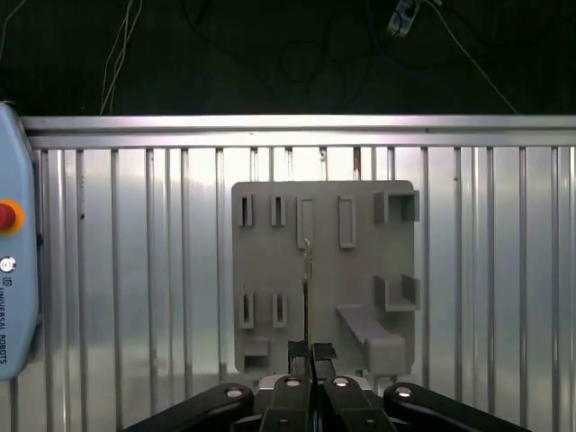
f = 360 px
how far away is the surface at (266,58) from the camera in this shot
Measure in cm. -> 121.6cm
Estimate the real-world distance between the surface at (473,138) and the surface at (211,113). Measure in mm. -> 963mm
